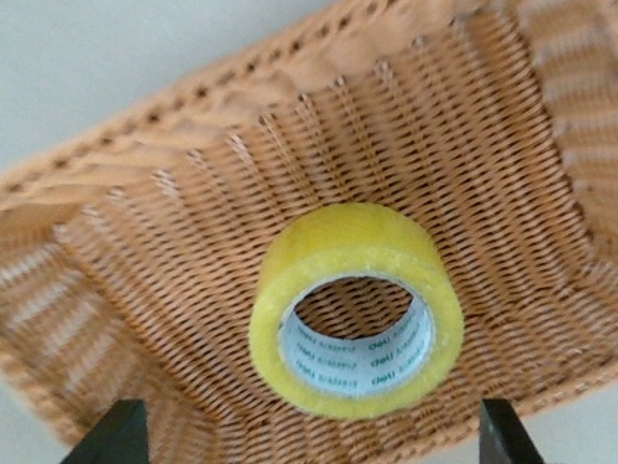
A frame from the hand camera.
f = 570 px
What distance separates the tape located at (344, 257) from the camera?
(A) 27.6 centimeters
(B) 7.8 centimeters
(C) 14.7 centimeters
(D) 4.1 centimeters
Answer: (A)
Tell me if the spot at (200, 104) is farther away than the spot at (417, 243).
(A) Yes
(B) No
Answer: (B)
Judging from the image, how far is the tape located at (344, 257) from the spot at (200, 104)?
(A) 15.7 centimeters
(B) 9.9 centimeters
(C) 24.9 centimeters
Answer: (B)
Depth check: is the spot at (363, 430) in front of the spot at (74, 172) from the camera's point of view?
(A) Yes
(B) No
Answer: (B)
